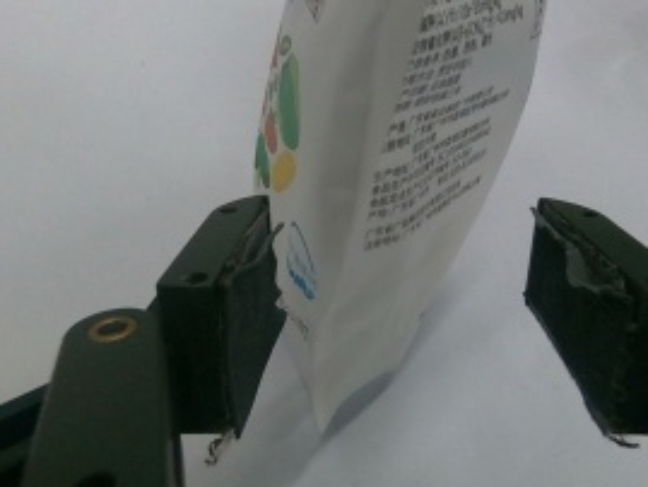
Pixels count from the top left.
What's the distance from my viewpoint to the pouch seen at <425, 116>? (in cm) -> Around 10.2 cm.
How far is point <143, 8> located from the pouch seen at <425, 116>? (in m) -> Close to 0.196 m.
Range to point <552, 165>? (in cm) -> It's about 22.0 cm away.
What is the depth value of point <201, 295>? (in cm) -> Roughly 7.6 cm.
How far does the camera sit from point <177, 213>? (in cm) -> Roughly 17.9 cm from the viewpoint.
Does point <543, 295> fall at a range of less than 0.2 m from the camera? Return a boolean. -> true
